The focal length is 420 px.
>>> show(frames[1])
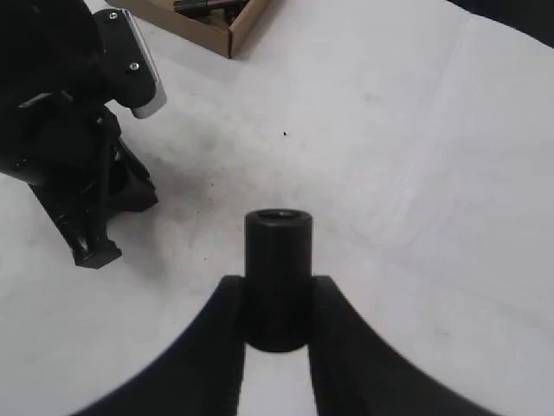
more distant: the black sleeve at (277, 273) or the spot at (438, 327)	the spot at (438, 327)
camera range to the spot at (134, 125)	400 mm
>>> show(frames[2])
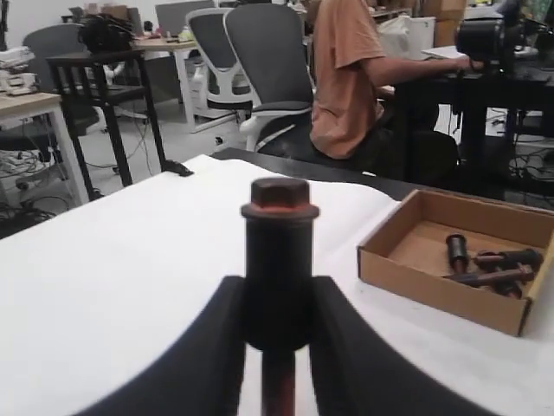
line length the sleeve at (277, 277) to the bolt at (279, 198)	20 mm
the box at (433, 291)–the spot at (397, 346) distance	64 mm
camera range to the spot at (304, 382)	324 mm
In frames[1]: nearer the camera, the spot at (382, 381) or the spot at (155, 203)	the spot at (382, 381)
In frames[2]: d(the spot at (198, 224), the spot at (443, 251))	309 mm
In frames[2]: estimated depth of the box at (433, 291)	380 mm
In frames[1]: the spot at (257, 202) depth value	378 mm
